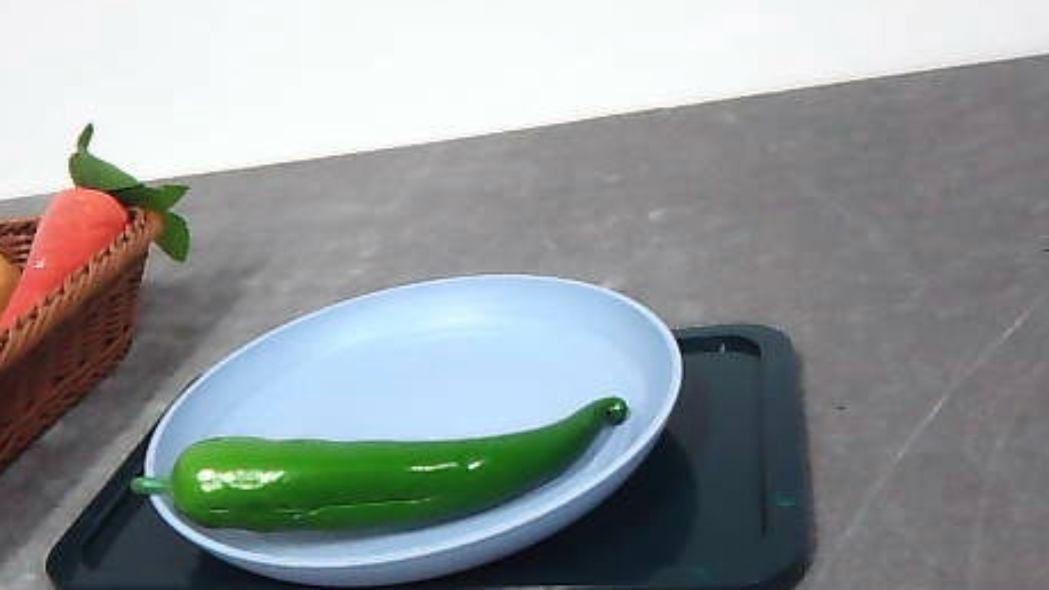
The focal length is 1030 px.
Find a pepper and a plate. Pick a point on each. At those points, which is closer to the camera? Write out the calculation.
Pepper: at (263, 485), depth ≈ 33.3 cm
Plate: at (487, 351), depth ≈ 43.6 cm
Comparison: 33.3 < 43.6
Closer: pepper
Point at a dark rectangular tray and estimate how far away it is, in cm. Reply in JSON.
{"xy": [707, 527], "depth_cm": 32.8}
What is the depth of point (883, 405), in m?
0.369
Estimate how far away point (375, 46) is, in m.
0.716
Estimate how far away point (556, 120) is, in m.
0.721
